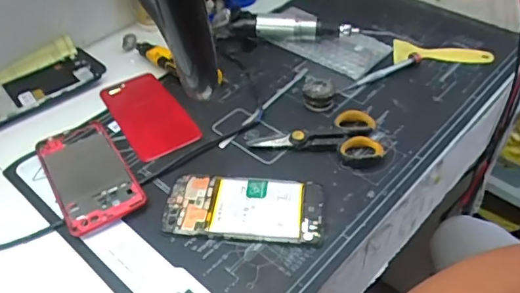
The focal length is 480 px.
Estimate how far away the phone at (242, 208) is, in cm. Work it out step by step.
Edge pixels: (165, 202), (323, 215)
Real size across the view ≈ 15.1 cm
Apparent size = √((323 - 165)² + (215 - 202)²) = 159 px
Depth = focal length · real size / apparent size = 480 · 15.1 / 159 = 45.6 cm
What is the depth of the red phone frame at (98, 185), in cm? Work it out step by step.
Edge pixels: (70, 129), (112, 223)
Real size across the view ≈ 10.5 cm
Apparent size = √((112 - 70)² + (223 - 129)²) = 103 px
Depth = focal length · real size / apparent size = 480 · 10.5 / 103 = 48.9 cm
